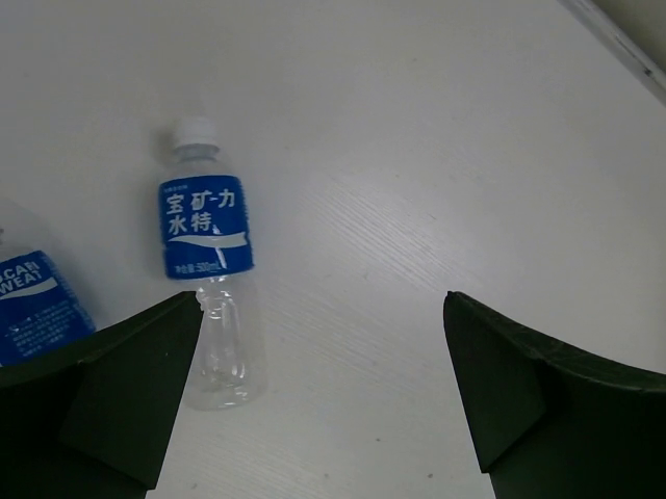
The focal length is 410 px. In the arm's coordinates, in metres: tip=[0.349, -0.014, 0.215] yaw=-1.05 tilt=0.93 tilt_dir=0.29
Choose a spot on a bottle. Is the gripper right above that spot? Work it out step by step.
Bottle: pixel (206, 246)
Going straight down, the gripper lands at: (260, 276)
Gap right in the picture ≈ -0.041 m
Gap up in the picture ≈ 0.023 m
Picture right, in the arm's axes = (cos(yaw), sin(yaw)) = (cos(-1.05), sin(-1.05)) = (0.498, -0.867)
Picture up, in the arm's axes = (-sin(yaw), cos(yaw)) = (0.867, 0.498)
Move = gap right × picture right + gap up × picture up = -0.041 × (0.498, -0.867) + 0.023 × (0.867, 0.498) = (0.000, 0.047) m
Goal = tip + move = (0.349, -0.014) + (0.000, 0.047) = (0.349, 0.033) m
Length of the move = √(0.000² + 0.047²) = 0.047 m
Lined up (within 0.02 m)? 0.047 ≥ 0.02, so no
